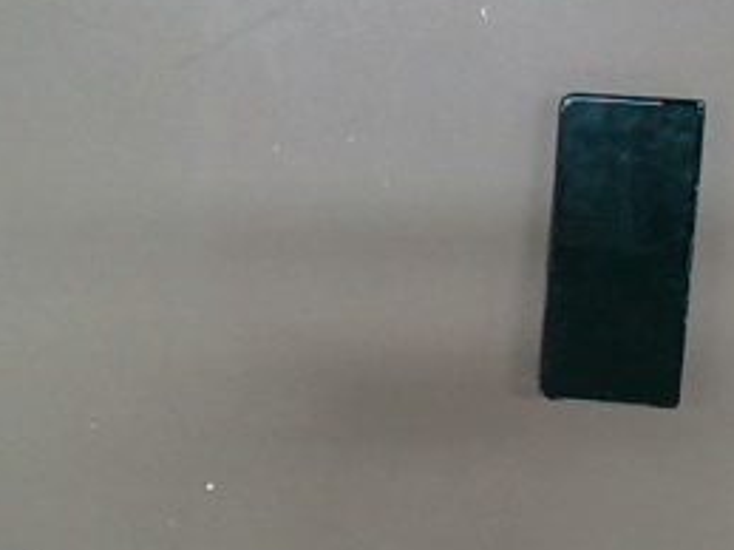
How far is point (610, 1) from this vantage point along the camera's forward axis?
52.8 centimetres

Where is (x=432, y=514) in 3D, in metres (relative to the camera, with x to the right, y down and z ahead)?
(0.035, 0.126, 0.591)

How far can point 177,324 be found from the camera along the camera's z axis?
579mm

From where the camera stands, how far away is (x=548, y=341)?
563 mm

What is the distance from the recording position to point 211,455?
59.3 cm

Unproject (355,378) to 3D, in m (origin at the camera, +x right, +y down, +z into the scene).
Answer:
(-0.005, 0.053, 0.578)

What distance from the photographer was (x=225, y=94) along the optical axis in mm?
551

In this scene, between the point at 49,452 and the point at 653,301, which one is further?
the point at 49,452

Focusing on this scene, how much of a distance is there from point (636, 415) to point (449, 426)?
0.10 meters

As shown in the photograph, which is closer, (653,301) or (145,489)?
(653,301)

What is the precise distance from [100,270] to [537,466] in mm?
249

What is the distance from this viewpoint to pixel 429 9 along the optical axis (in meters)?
0.54

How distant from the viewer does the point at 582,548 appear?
589 mm

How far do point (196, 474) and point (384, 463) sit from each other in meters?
0.10

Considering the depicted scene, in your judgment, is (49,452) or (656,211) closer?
(656,211)

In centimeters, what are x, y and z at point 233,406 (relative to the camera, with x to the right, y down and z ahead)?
(-6.9, 6.8, 58.6)

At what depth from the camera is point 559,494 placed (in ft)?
1.92

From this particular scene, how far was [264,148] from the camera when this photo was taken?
55.6cm

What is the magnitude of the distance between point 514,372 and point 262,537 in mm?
162

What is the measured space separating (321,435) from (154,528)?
0.10 m

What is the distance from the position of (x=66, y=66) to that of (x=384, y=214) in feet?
0.58
